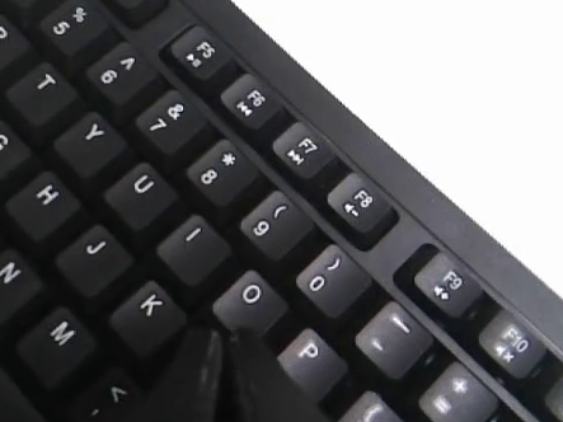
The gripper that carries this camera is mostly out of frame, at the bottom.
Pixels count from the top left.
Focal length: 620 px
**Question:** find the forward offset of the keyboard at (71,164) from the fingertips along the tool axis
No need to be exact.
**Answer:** 53 mm

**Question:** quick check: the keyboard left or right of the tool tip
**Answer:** Left

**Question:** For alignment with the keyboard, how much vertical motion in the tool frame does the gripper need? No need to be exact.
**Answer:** 34 mm up

